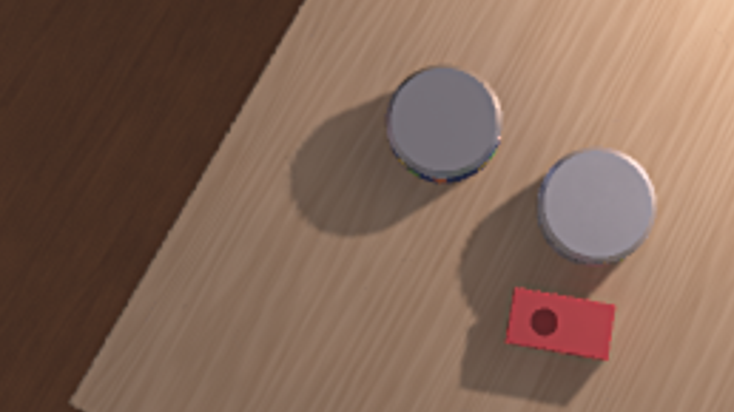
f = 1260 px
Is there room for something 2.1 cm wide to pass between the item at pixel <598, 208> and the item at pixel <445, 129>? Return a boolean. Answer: True
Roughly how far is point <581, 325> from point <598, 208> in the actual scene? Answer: Roughly 8.4 cm
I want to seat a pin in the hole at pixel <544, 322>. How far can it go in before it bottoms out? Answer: Roughly 1.2 cm
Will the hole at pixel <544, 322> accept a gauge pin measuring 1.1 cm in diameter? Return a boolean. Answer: True
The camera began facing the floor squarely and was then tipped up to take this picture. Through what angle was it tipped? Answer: Roughly 9 deg
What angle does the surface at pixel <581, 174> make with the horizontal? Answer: Roughly 0 deg
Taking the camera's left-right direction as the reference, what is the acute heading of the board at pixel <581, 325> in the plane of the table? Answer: Roughly 10 deg
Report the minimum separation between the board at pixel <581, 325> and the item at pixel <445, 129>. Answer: Roughly 8.8 cm
